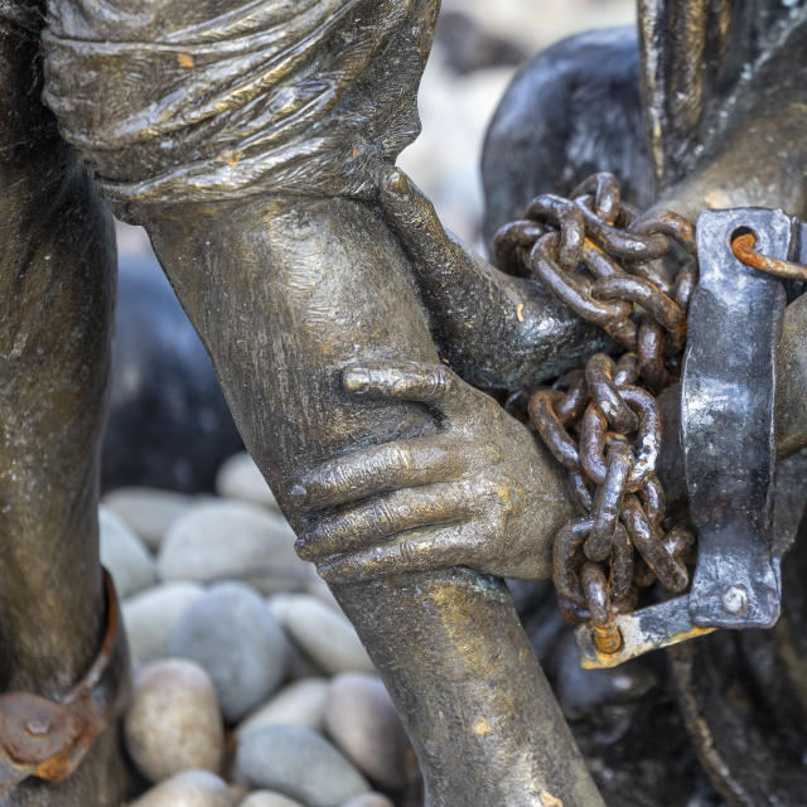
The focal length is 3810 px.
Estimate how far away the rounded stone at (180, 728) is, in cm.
155.6
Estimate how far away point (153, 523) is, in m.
1.927
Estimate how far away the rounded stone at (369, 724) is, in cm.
158.5
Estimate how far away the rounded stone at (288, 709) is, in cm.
162.5
